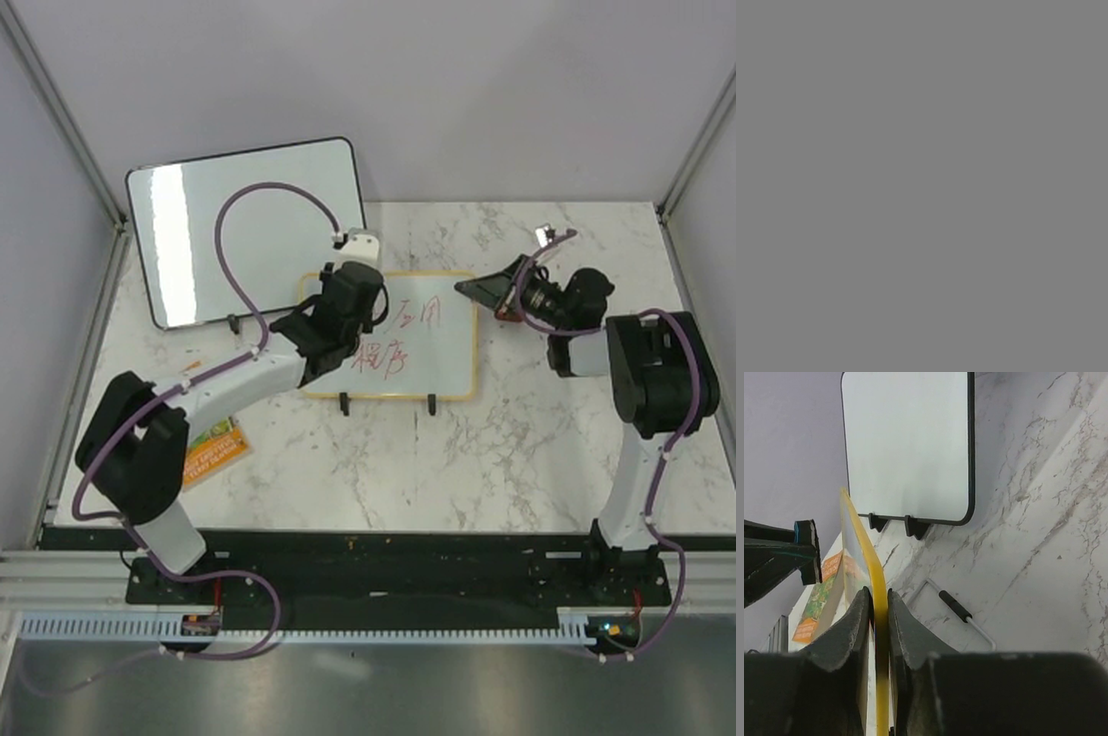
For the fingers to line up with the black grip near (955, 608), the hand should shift 0.076 m to the right.
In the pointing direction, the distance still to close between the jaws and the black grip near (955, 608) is 0.074 m.
